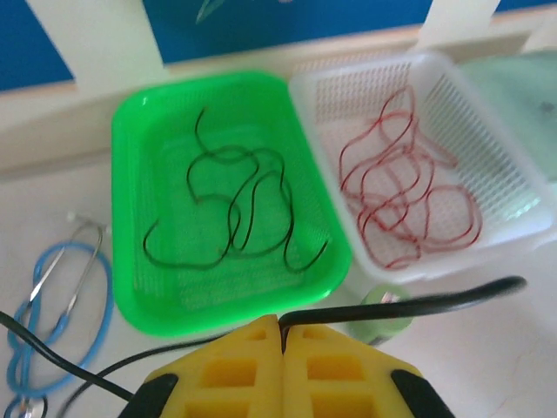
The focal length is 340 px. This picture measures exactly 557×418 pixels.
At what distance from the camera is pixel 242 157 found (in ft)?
1.853

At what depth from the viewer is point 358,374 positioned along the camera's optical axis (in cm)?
6.7

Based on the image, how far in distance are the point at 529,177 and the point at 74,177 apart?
0.662 meters

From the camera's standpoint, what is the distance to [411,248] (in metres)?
0.482

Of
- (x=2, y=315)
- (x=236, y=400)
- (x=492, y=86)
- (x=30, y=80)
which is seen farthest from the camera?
(x=492, y=86)

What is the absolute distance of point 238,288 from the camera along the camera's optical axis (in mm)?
457

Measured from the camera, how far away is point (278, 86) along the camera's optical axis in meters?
0.526

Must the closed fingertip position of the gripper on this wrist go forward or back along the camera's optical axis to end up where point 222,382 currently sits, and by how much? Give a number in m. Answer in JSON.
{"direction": "back", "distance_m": 0.022}

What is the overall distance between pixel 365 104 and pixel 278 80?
164 millimetres

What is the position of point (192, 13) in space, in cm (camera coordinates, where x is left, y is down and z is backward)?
(11.4, -25.7, -44.7)

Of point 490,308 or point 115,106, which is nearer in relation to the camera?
point 490,308

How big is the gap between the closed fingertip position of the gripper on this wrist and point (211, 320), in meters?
0.277

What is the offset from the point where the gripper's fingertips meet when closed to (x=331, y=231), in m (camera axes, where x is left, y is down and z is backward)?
(-0.060, -0.008, -0.311)

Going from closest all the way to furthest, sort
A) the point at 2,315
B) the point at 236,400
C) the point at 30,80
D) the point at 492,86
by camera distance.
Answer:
1. the point at 236,400
2. the point at 2,315
3. the point at 30,80
4. the point at 492,86

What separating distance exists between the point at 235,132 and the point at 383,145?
252 mm

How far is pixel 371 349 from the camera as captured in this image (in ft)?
0.238

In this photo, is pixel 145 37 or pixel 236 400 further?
pixel 145 37

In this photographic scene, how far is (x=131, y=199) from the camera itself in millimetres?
430

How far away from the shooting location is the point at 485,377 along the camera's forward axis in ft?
1.331

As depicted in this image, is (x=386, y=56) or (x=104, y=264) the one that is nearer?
(x=104, y=264)

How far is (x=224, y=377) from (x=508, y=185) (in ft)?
1.649

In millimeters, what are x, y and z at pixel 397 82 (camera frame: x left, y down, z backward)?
(-200, -213, -575)

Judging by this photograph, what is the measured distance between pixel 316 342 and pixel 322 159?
380 millimetres

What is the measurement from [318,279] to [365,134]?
0.305m

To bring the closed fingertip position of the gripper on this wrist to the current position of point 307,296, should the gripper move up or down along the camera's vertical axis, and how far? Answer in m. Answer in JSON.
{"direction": "down", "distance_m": 0.057}

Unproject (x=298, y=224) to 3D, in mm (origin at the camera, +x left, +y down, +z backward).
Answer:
(-28, 23, -499)

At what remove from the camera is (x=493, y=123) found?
18.37 inches
